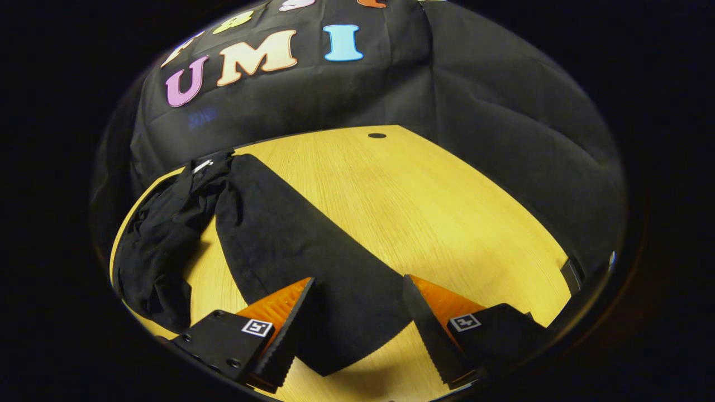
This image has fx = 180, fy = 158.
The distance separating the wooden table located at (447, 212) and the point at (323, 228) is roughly 6.1 inches.
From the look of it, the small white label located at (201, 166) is 15.6 inches from the camera.
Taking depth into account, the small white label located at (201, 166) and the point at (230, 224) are 16.1 inches apart.
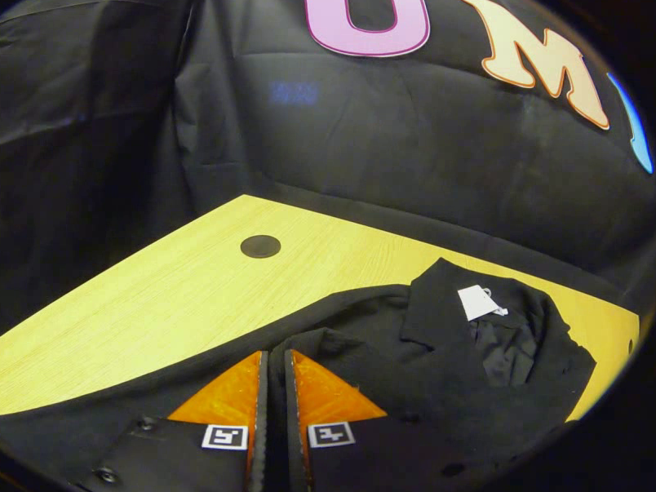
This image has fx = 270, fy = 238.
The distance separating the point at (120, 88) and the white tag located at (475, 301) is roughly 33.9 inches.
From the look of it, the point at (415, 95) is 16.8 inches from the camera.
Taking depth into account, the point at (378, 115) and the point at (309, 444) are 22.0 inches apart.
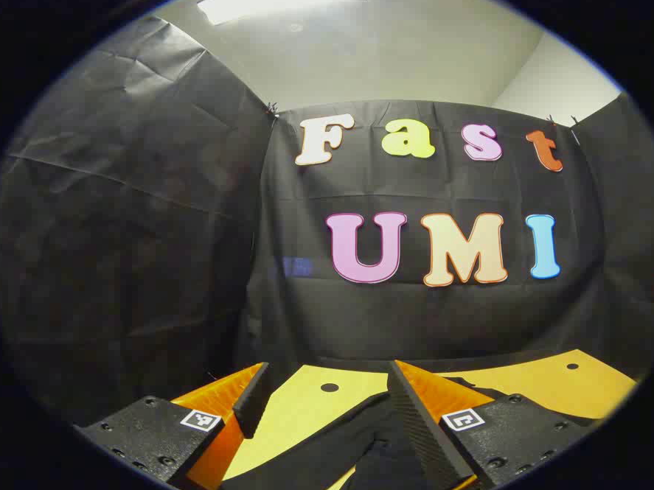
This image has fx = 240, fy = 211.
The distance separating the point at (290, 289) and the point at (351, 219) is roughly 15.4 inches.
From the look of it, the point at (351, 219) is 34.8 inches from the camera.
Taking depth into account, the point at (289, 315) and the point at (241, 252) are 13.4 inches apart.
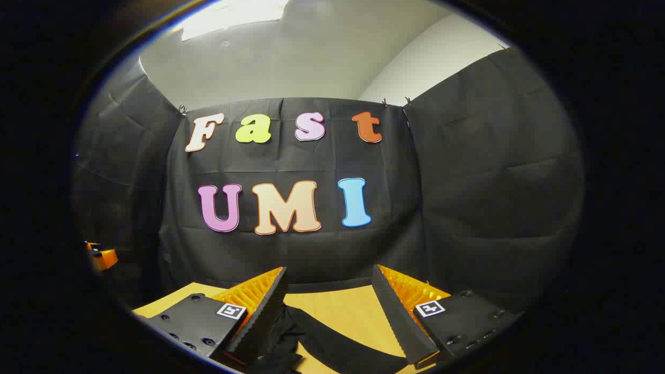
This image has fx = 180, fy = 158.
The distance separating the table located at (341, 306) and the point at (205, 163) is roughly 46.2 inches.
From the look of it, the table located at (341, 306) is 21.2 inches from the camera.
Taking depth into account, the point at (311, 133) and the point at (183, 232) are 43.3 inches apart.
